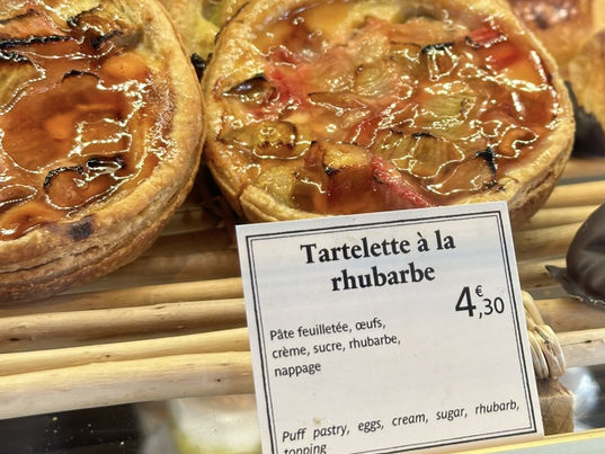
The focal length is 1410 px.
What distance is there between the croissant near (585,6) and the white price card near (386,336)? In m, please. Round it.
Around 0.23 m.
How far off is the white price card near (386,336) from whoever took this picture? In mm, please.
Around 363 mm.
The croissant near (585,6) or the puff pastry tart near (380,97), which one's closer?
The puff pastry tart is the nearer one.
